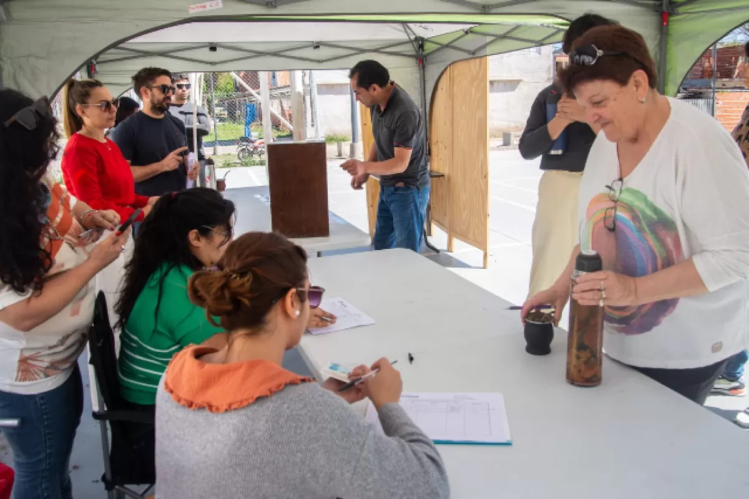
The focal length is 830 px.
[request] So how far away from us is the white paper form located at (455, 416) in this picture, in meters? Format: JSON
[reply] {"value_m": 1.67}
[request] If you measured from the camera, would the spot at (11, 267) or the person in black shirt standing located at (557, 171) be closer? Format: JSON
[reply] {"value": "spot at (11, 267)"}
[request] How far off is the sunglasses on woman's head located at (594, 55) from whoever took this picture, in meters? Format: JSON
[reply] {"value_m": 1.64}
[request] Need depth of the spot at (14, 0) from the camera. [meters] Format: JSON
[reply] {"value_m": 3.09}
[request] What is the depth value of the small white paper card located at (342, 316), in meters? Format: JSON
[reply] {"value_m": 2.27}
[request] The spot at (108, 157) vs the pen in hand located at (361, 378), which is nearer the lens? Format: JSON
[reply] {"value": "pen in hand located at (361, 378)"}
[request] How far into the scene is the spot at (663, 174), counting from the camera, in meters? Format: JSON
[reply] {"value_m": 1.66}
